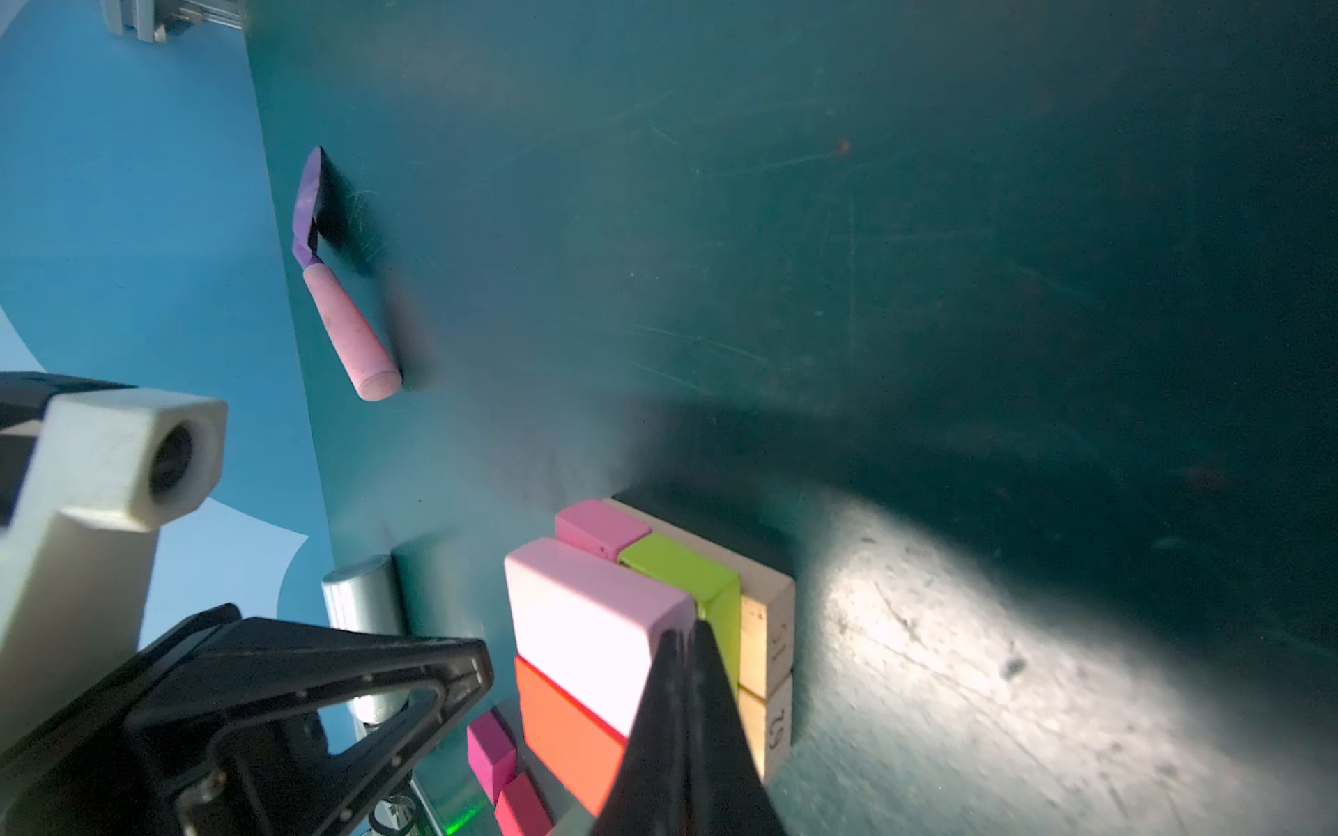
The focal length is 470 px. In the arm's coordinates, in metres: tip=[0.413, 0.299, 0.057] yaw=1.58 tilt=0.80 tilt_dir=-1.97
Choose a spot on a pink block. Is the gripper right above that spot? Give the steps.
Pink block: pixel (587, 630)
Where the gripper would land: (740, 594)
Error right in the image ~ -0.023 m
Error up in the image ~ -0.006 m
Image right, in the arm's axes = (cos(yaw), sin(yaw)) = (cos(1.58), sin(1.58)) = (-0.009, 1.000)
Image up, in the arm's axes = (-sin(yaw), cos(yaw)) = (-1.000, -0.009)
Move = error right * image right + error up * image up = -0.023 * (-0.009, 1.000) + (-0.006) * (-1.000, -0.009) = (0.006, -0.023) m
Target = tip + move = (0.413, 0.299) + (0.006, -0.023) = (0.419, 0.276) m
Distance to move = sqrt(0.006**2 + (-0.023)**2) = 0.024 m
Lined up (within 0.02 m)? 0.024 >= 0.02, so no
